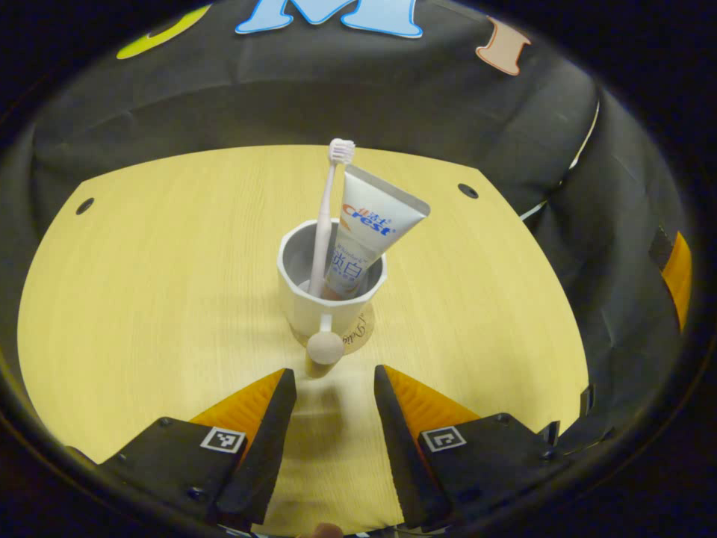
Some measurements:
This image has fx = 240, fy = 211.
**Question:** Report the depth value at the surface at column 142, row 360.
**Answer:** 16.8 centimetres.

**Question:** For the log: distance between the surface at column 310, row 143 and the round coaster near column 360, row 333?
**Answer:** 50.6 centimetres.

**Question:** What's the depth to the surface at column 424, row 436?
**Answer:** 6.6 centimetres.

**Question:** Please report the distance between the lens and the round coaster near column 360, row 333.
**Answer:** 26.7 centimetres.

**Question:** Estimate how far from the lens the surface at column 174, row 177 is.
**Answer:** 35.1 centimetres.

